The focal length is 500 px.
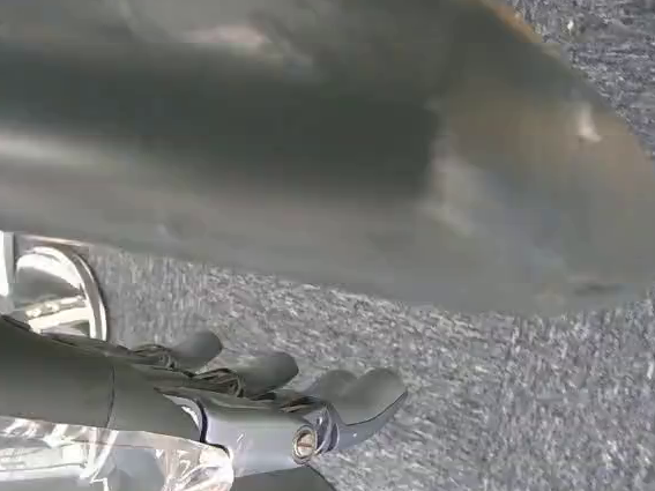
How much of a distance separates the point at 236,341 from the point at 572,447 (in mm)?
481

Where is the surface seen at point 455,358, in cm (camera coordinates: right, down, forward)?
(15.9, 14.3, 64.7)

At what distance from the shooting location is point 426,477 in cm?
69.1

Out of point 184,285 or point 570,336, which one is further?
point 184,285

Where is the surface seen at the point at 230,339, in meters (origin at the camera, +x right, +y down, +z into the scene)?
(-0.161, 0.154, 0.810)

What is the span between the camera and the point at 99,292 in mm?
953

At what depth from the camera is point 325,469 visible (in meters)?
0.765

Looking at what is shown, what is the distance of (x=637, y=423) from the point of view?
0.568 m

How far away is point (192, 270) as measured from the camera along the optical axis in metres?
0.824

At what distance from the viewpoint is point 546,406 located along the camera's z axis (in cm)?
60.6

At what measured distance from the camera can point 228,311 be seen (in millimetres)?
802

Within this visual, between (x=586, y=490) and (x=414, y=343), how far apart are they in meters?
0.249

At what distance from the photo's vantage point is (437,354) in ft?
2.152

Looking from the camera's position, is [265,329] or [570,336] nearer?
[570,336]

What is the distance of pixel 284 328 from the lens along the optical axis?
75.7 cm

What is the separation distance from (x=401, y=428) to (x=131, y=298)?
535mm

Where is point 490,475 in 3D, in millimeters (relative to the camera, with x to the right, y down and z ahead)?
(204, 291, 651)

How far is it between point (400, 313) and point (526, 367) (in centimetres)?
15.9

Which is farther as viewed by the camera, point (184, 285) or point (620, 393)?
point (184, 285)

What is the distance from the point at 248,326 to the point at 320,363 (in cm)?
13.2

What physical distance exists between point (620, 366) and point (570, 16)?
0.372m
